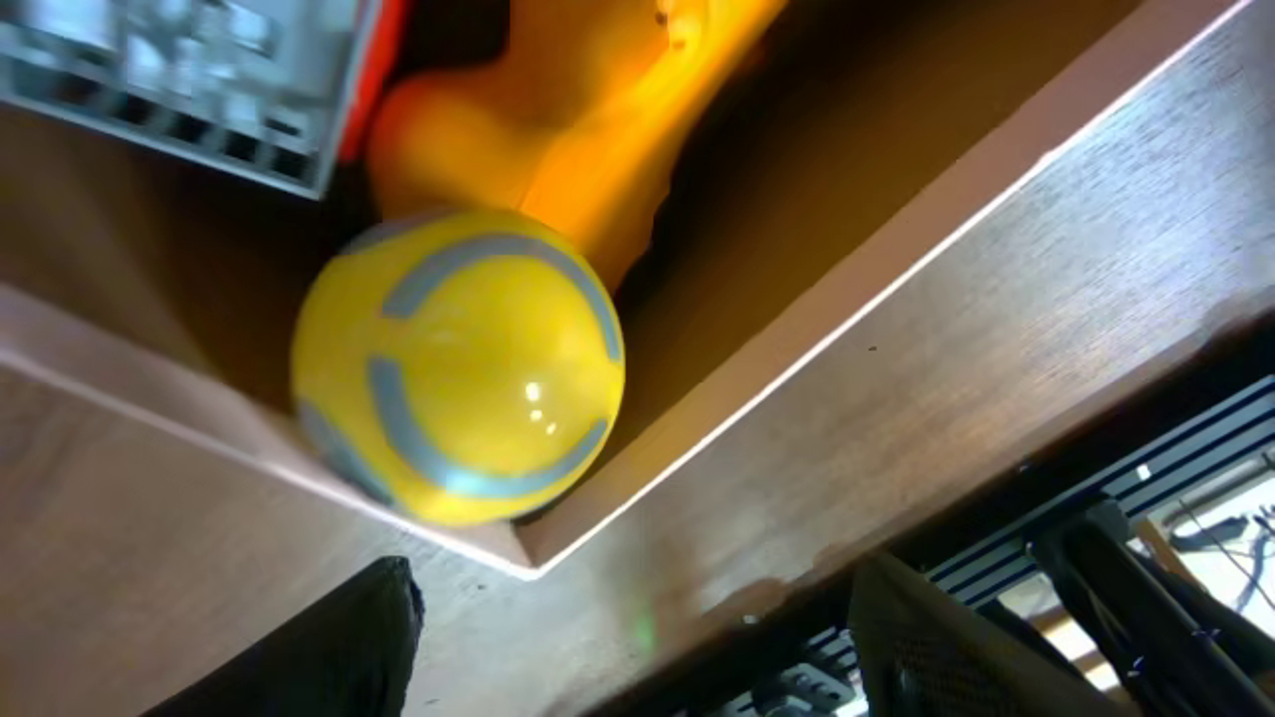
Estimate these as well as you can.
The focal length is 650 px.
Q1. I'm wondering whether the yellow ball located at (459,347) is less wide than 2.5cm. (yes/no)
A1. No.

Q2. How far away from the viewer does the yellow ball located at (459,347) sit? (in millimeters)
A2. 98mm or so.

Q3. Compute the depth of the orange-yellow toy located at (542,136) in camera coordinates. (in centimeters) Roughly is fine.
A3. Looks like 13cm.

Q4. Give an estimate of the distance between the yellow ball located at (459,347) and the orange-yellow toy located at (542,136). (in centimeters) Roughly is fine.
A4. They're about 5cm apart.

